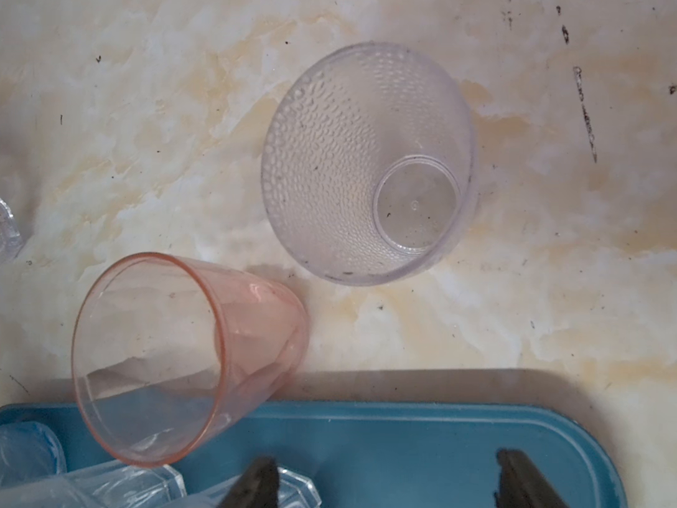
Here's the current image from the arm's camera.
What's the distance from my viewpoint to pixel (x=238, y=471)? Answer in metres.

Around 0.232 m.

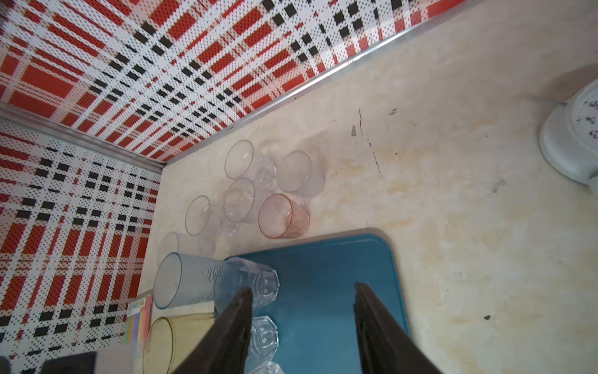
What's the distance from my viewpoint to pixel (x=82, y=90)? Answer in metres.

Around 0.530 m.

